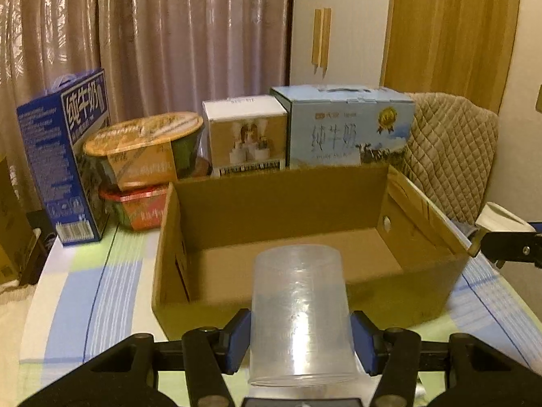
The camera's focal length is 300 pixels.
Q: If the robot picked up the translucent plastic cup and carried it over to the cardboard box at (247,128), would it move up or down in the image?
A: up
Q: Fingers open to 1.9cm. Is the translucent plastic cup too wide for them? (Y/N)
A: Y
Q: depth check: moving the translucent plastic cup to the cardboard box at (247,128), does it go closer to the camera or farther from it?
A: farther
